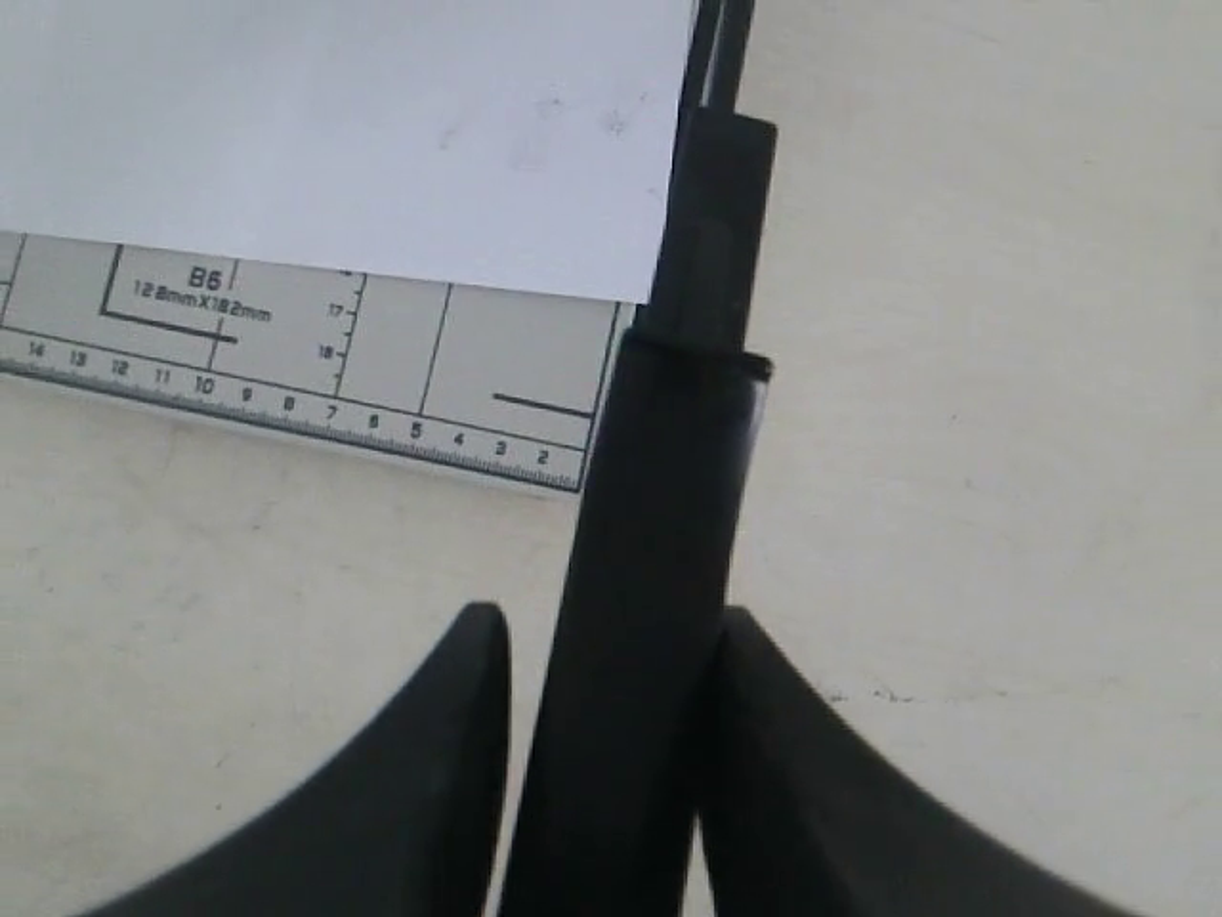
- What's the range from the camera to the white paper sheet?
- Roughly 0.224 meters
